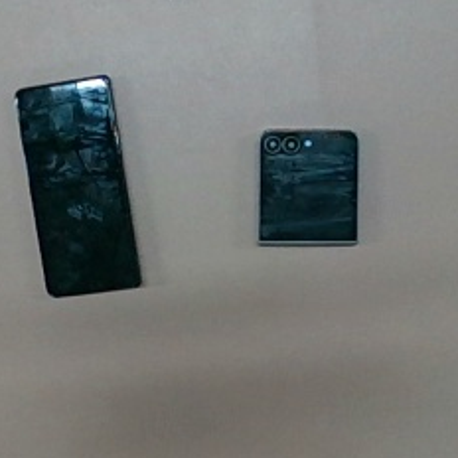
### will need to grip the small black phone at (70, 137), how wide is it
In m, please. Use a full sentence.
The true width of the small black phone at (70, 137) is 0.071 meters.

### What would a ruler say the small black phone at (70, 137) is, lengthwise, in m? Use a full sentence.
At its longest, the small black phone at (70, 137) measures roughly 0.155 meters.

